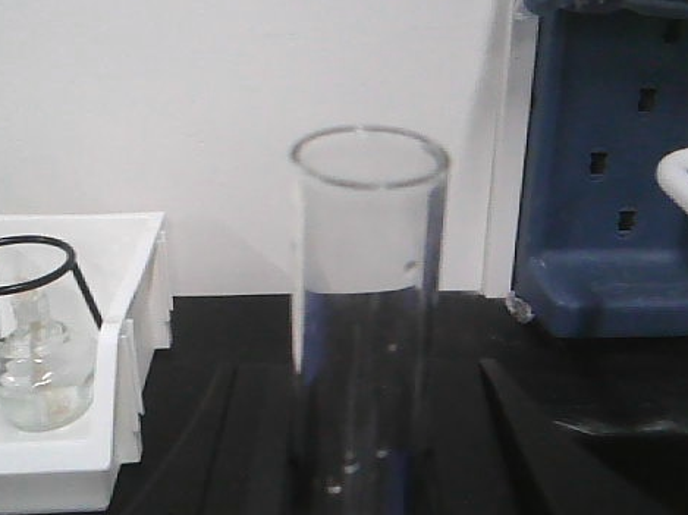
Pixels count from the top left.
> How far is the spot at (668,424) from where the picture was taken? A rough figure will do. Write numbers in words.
fifty-four centimetres
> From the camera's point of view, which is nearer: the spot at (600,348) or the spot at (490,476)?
the spot at (490,476)
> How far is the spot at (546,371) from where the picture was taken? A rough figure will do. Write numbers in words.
fifty-nine centimetres
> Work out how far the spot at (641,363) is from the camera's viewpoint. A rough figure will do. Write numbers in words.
sixty centimetres
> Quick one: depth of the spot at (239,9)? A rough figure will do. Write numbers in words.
fifty-nine centimetres
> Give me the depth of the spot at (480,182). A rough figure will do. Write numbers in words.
sixty-seven centimetres
